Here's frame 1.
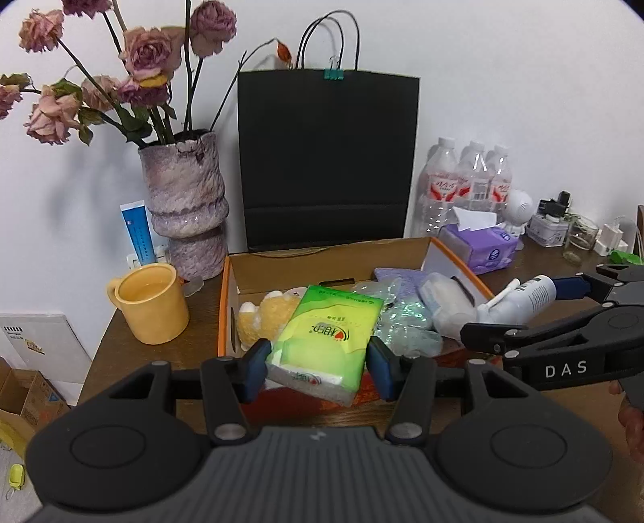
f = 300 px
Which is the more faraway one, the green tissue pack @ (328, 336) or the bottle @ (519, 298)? bottle
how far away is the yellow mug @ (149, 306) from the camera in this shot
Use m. 0.33
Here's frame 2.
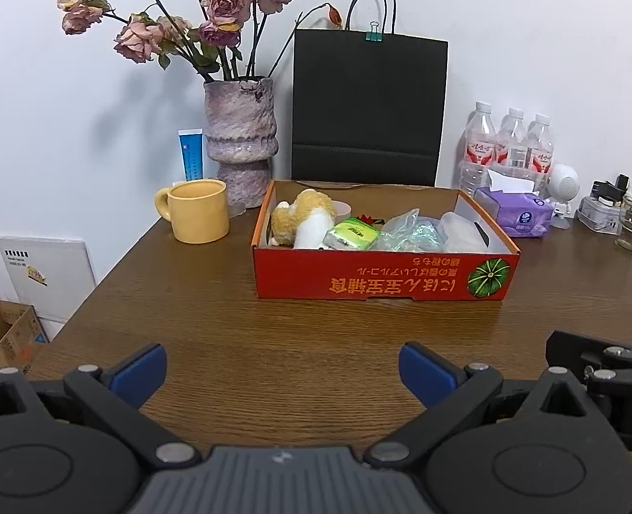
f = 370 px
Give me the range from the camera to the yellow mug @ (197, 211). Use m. 0.52
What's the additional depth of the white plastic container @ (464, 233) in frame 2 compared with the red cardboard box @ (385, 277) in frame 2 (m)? 0.07
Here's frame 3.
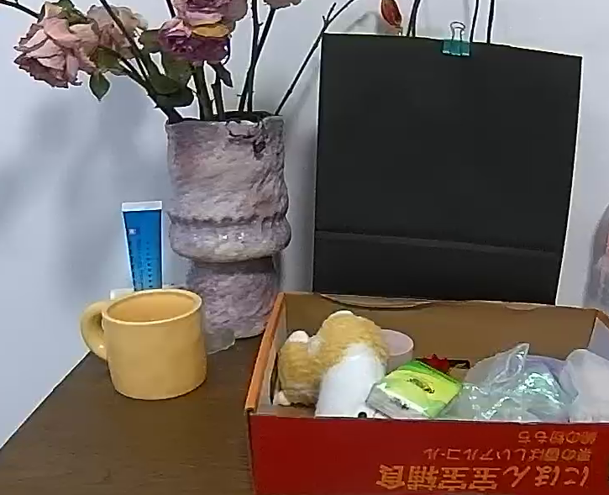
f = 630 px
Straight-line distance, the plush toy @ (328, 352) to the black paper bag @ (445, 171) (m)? 0.23
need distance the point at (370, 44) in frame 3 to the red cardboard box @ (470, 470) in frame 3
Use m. 0.40
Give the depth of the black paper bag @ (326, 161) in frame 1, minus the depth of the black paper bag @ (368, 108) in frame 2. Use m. -0.16
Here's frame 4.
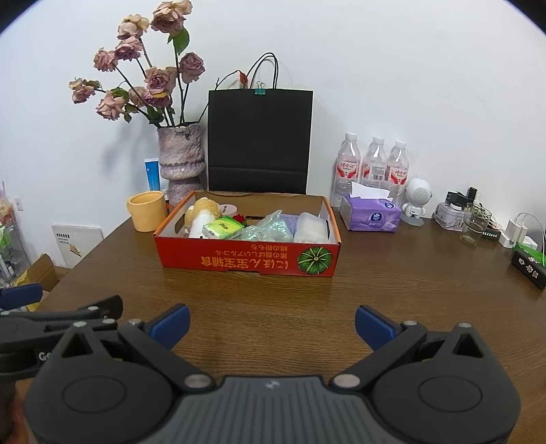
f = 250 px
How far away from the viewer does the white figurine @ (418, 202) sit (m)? 0.64
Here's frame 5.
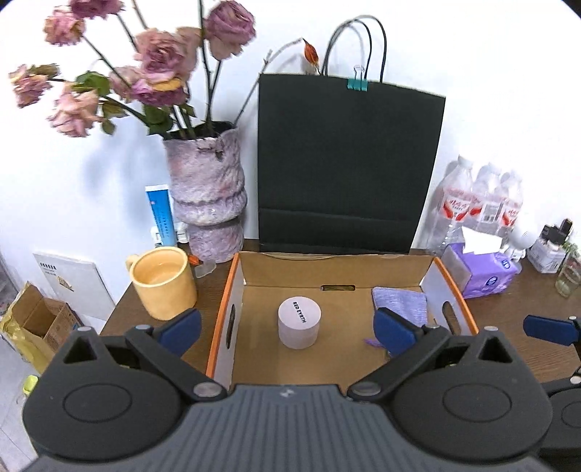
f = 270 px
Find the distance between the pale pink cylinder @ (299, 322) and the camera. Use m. 0.33
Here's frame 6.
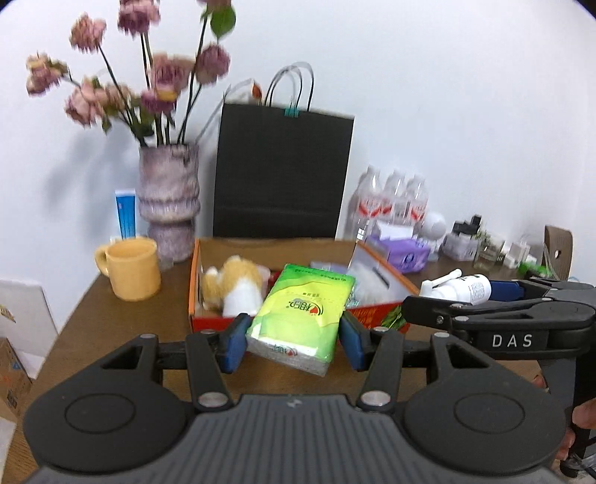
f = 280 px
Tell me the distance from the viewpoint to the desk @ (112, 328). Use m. 0.33
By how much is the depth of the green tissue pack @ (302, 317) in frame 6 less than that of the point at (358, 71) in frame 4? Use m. 0.39
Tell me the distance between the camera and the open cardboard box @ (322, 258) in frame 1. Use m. 0.45
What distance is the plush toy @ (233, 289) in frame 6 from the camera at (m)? 0.35
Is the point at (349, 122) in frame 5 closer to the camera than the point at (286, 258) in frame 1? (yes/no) yes
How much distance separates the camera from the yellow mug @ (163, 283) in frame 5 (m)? 0.34
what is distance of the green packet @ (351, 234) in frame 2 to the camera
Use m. 0.45
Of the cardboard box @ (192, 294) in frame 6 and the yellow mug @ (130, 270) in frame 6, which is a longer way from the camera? yellow mug
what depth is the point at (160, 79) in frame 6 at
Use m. 0.32
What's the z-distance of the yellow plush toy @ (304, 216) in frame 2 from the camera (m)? 0.47
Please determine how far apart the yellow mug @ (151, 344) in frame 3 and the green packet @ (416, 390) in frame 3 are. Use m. 0.24
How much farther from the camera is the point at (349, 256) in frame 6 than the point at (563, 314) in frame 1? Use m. 0.19
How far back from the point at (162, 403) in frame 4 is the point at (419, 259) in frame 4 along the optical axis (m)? 0.46
